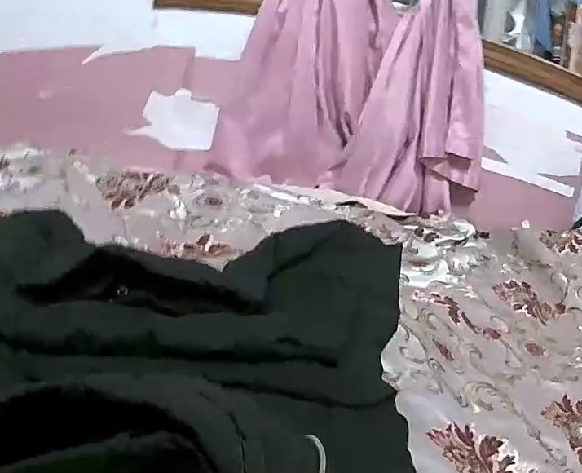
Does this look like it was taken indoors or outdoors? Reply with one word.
Indoors
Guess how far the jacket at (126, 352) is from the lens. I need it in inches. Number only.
15.9
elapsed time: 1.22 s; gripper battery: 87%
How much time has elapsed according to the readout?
The elapsed time is 1.22 s.
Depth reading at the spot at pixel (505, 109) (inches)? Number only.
49.3
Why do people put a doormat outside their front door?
To wipe dirt off shoes
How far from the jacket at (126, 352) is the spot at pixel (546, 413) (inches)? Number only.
22.8
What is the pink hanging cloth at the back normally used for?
Covering a window
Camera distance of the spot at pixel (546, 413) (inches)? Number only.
24.6
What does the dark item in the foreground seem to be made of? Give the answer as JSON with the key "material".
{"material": "fabric"}
